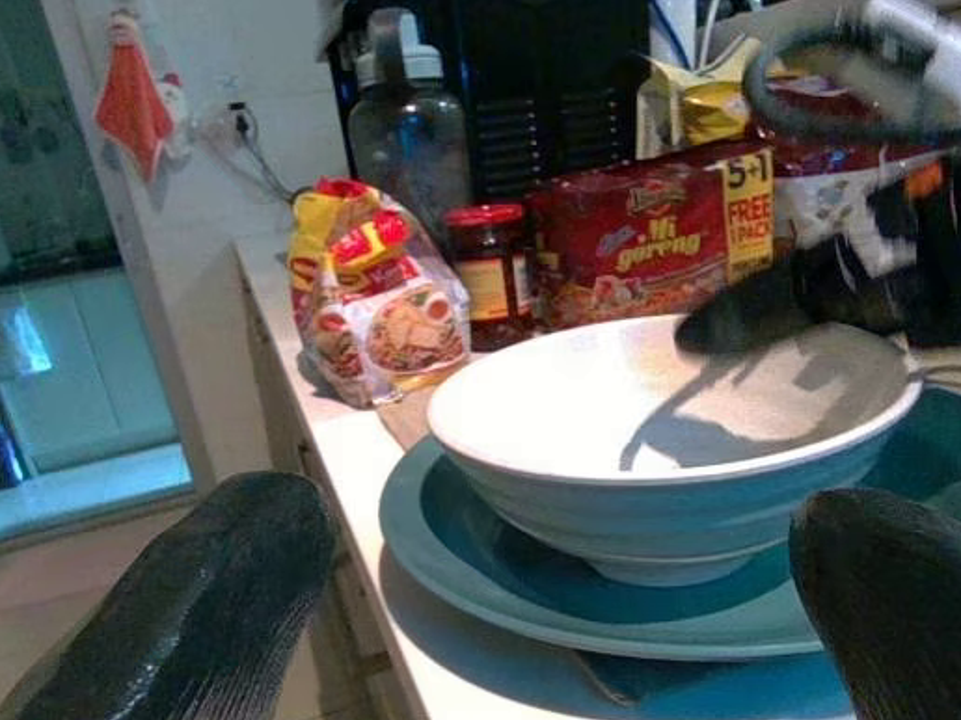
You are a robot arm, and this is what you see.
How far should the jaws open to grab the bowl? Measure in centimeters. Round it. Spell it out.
Twelve centimetres
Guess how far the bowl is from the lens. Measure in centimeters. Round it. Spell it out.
Thirty-two centimetres
